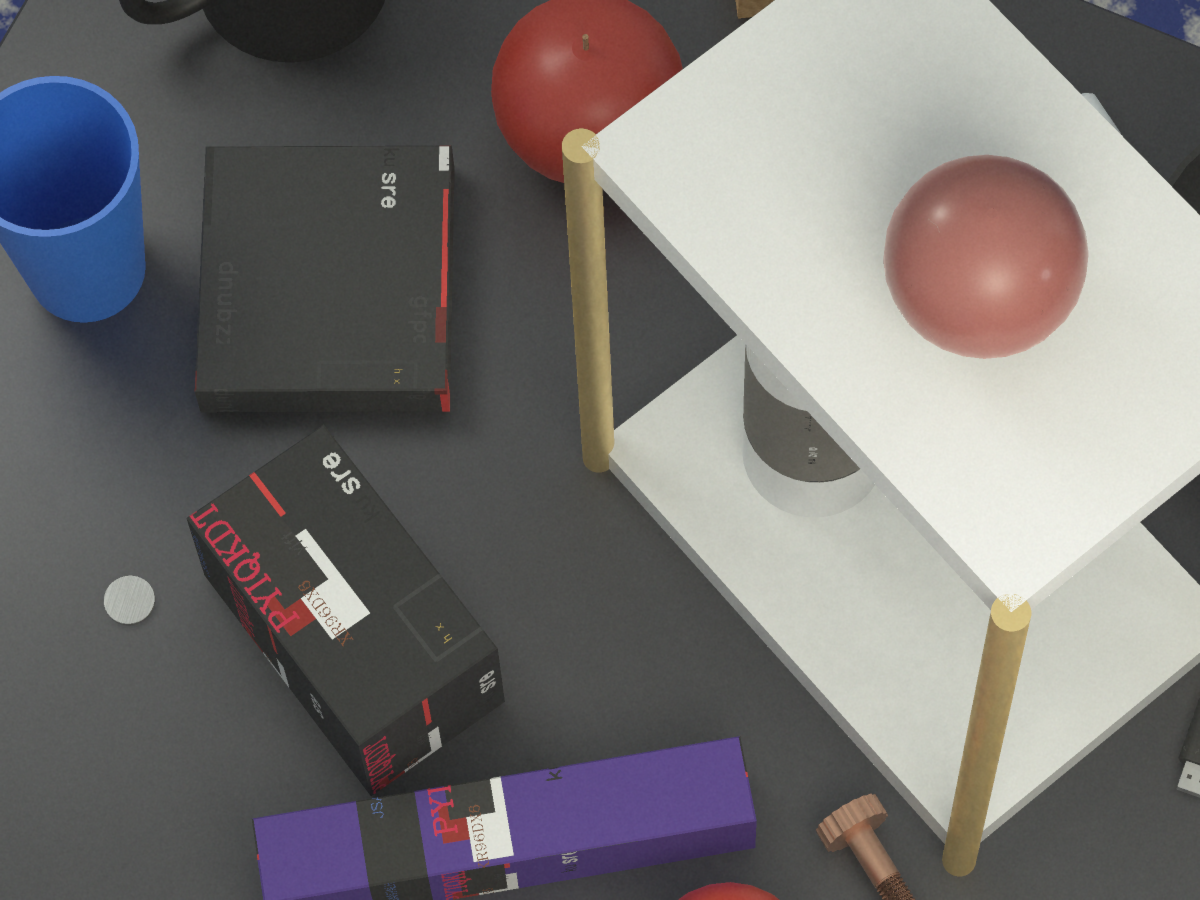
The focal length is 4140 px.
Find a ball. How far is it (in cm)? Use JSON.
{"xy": [985, 256], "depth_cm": 139.3}
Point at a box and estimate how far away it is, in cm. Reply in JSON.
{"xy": [514, 829], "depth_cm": 166.3}
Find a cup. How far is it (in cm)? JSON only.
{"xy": [65, 185], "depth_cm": 178.3}
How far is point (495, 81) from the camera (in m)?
1.77
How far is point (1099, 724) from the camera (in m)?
1.70
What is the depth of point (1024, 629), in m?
1.42
